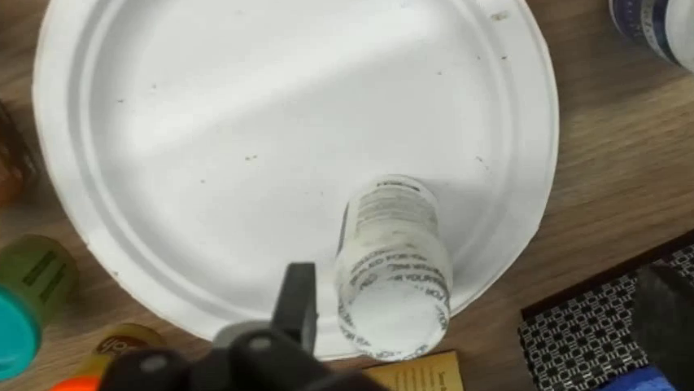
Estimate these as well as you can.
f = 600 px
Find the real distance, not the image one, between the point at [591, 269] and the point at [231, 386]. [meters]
0.232 meters
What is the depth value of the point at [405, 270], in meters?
0.201 meters
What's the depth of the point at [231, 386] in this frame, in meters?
0.111 meters
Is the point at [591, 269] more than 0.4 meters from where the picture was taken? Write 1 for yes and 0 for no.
0
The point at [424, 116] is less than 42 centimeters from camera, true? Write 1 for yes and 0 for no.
1
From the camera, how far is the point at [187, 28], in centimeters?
25.0 centimeters
